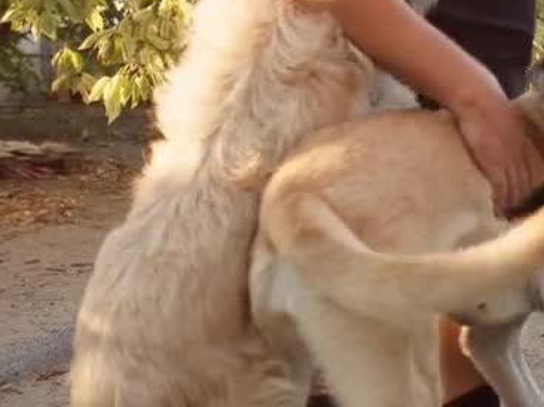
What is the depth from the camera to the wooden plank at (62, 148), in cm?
844.5
